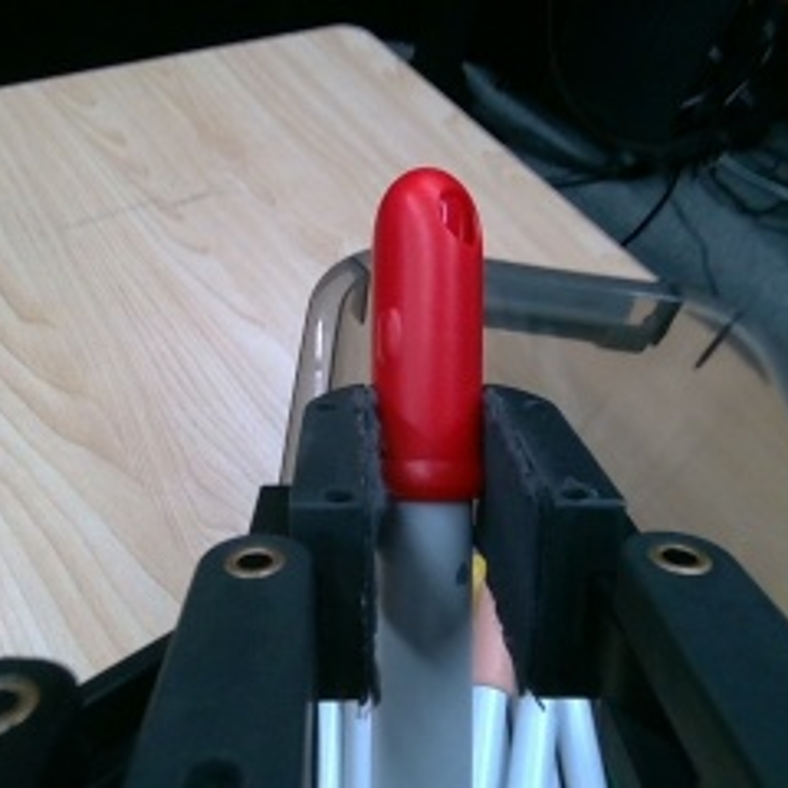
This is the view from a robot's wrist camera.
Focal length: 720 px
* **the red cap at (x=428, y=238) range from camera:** 4.3 inches
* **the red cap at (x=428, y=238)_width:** 0.7 inches
